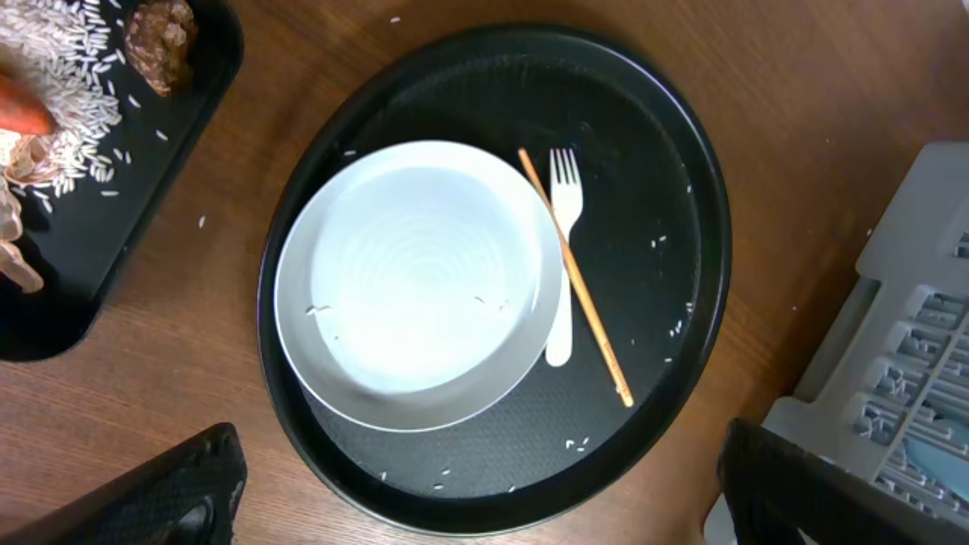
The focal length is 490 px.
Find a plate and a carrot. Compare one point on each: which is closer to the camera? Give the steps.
Plate: at (418, 277), depth ≈ 32.2 cm
Carrot: at (24, 115), depth ≈ 21.8 cm
Compare the depths: 21.8 < 32.2
Closer: carrot
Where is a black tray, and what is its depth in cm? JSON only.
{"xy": [536, 88], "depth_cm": 32.6}
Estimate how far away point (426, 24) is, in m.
0.291
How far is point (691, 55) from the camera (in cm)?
37.5
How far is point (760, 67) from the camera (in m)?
0.407
